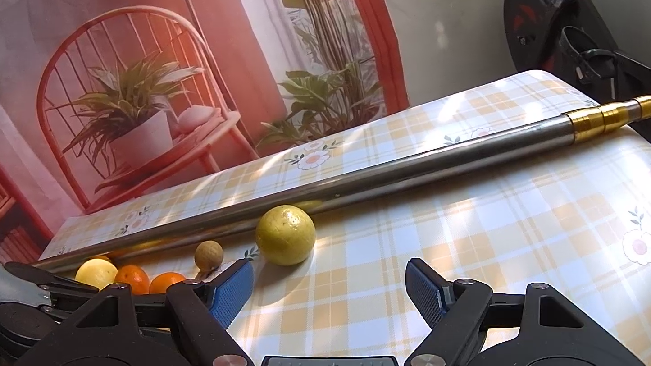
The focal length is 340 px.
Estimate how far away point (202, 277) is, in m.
0.288
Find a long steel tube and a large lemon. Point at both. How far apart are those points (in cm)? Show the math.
Long steel tube: at (446, 162), depth ≈ 26.4 cm
Large lemon: at (286, 229), depth ≈ 24.6 cm
Difference across the image ≈ 13.7 cm
Depth difference = 26.4 - 24.6 = 1.8 cm
Straight-line distance = √(difference across the image² + depth difference²) = √(13.7² + 1.8²) = 13.8 cm
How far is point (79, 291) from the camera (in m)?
0.190
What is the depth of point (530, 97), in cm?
33.4
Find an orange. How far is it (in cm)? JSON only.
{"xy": [128, 274], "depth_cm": 27.7}
